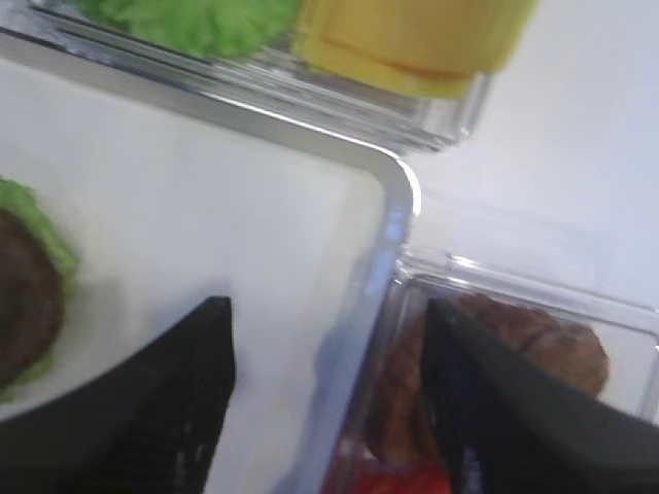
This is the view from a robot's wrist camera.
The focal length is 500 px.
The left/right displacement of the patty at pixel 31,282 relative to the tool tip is 134 mm left.
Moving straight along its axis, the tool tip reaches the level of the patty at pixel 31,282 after 99 mm.
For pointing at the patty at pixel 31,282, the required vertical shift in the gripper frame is down.
